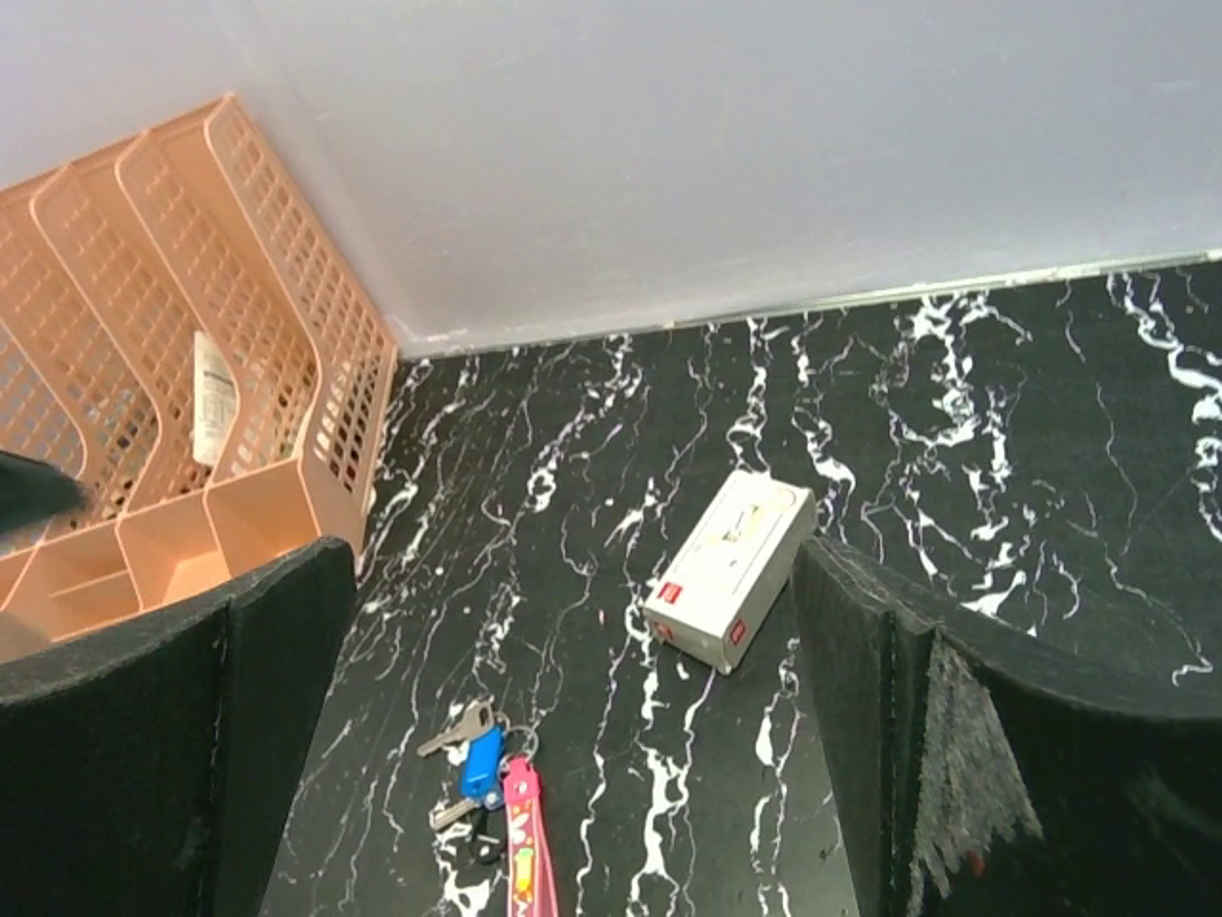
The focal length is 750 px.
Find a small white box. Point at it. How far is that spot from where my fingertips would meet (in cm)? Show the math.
Where the fingertips would meet: at (571, 550), depth ≈ 14.9 cm
Small white box: at (711, 602), depth ≈ 42.1 cm
Forward = object depth - fingertip depth = 42.1 - 14.9 = 27.2 cm
Right of the fingertips ≈ 6.3 cm
Down from the fingertips ≈ 6.0 cm
Total distance = √(forward² + right² + down²) = √(27.2² + 6.3² + 6.0²) = 28.6 cm
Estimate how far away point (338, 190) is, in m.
0.677
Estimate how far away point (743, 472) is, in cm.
47.8
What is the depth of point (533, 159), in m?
0.613
